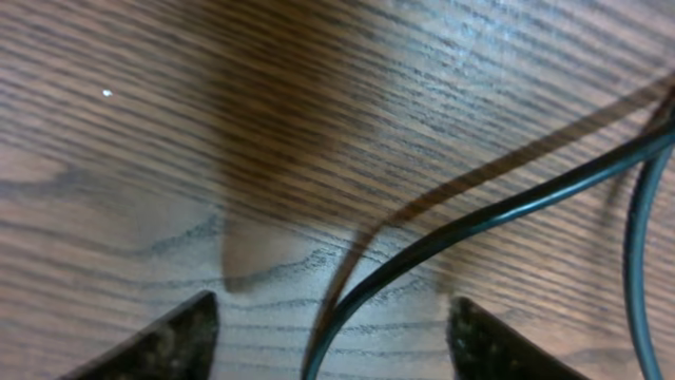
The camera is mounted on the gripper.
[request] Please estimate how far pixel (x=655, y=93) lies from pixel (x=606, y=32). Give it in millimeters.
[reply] About 20 millimeters, straight-line.
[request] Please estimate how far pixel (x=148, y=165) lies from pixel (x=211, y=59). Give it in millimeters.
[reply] About 33 millimeters, straight-line.
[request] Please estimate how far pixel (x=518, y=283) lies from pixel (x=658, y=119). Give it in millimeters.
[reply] About 55 millimeters, straight-line.
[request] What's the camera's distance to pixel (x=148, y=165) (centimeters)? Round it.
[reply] 9 centimeters from the camera.
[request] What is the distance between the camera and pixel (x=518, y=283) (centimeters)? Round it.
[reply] The depth is 10 centimeters.
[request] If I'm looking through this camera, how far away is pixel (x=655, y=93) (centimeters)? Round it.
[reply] 8 centimeters from the camera.
